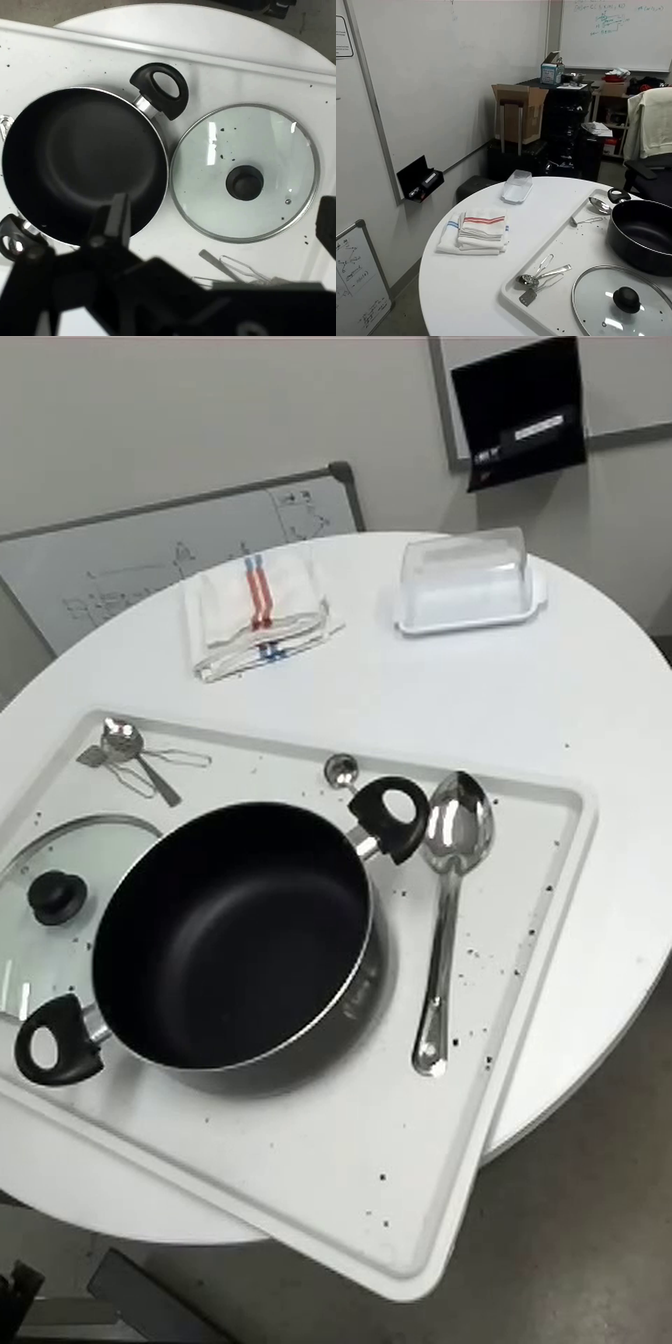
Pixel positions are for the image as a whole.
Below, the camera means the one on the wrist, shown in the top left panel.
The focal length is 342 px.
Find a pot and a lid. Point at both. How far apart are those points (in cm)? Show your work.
Pot: at (92, 144), depth: about 60.6 cm
Lid: at (208, 196), depth: about 60.6 cm
Difference in the image plane: about 22.6 cm
Depth difference = 60.6 - 60.6 = 0.0 cm
Distance = sqrt(difference in the image plane^2 + depth difference^2) = sqrt(22.6^2 + 0.0^2) = 22.6 cm
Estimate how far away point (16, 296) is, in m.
0.089
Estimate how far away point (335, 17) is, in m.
1.176
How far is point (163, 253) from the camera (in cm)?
65.3
